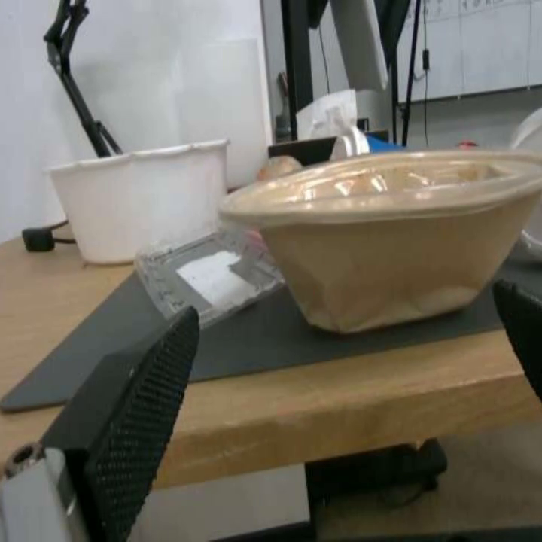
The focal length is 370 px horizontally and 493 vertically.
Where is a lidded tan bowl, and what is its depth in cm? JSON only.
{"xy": [396, 233], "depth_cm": 16.9}
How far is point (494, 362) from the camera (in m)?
0.174
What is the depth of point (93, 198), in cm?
38.6
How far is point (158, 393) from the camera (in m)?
0.095
